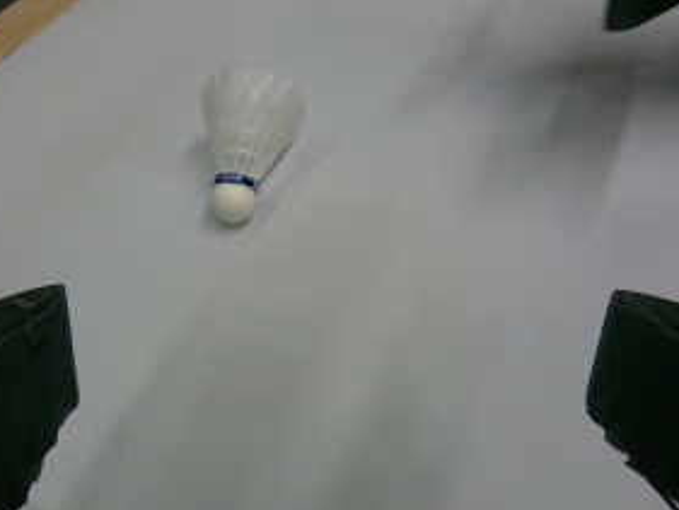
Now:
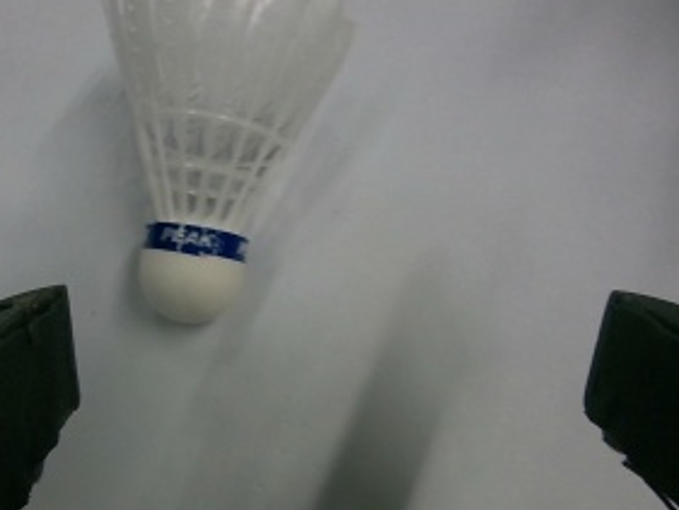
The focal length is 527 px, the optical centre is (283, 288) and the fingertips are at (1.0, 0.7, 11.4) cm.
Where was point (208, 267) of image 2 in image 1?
[237, 189]
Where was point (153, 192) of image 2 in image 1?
[217, 163]
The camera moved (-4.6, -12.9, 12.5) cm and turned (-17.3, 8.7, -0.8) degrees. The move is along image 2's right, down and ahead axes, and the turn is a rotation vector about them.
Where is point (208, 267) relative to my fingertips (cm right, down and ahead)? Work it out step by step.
Same point in image 1: (237, 189)
Lens distortion: small
With the camera's turn undone = (237, 189) rotated by (17.3, -8.7, 0.8) degrees = (147, 1)
Parallax in y = 1 - 267 = -266 px
Pixels from centre = 1 - 288 = -287 px
Depth = (focal length * move down - pixels from centre * move ahead) / parallax = (527 * (-12.9) - (-287) * 12.5) / (-266) = (-6798.3 - (-3587.5)) / (-266) = -3210.8 / (-266) = 12.1 cm
Right of the camera = (x - centre x) * depth / focal length = (208 - 283) * 12.1 / 527 = -1.7 cm
Down from the camera = (y - centre y) * depth / focal length = (267 - 288) * 12.1 / 527 = -0.5 cm
From the fingertips = (right, down, depth) - fingertips = (-1.7, -0.5, 12.1) - (1.0, 0.7, 11.4) = (-2.7, -1.2, 0.7) cm
Between the fingers? maybe
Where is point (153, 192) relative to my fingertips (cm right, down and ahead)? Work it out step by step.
Same point in image 1: (217, 163)
Lens distortion: small
With the camera's turn undone = (217, 163) rotated by (17.3, -8.7, 0.8) degrees = (121, -34)
Parallax in y = -34 - 192 = -226 px
Pixels from centre = -34 - 288 = -322 px
Depth = (focal length * move down - pixels from centre * move ahead) / parallax = (527 * (-12.9) - (-322) * 12.5) / (-226) = (-6798.3 - (-4025)) / (-226) = -2773.3 / (-226) = 12.3 cm
Right of the camera = (x - centre x) * depth / focal length = (153 - 283) * 12.3 / 527 = -3.0 cm
Down from the camera = (y - centre y) * depth / focal length = (192 - 288) * 12.3 / 527 = -2.2 cm
From the fingertips = (right, down, depth) - fingertips = (-3.0, -2.2, 12.3) - (1.0, 0.7, 11.4) = (-4.0, -2.9, 0.9) cm
Between the fingers? no
